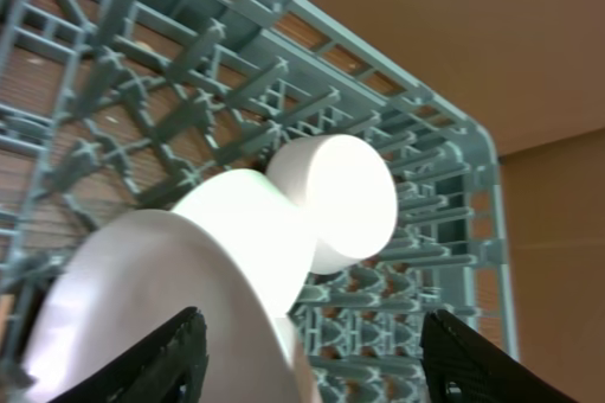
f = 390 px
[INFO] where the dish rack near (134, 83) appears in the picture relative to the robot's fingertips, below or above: Above.
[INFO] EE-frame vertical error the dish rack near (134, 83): Up 2.7 centimetres.
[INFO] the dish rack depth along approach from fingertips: 19.4 centimetres.
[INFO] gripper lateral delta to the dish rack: Left 12.4 centimetres.
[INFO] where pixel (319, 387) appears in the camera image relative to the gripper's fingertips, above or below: Below.
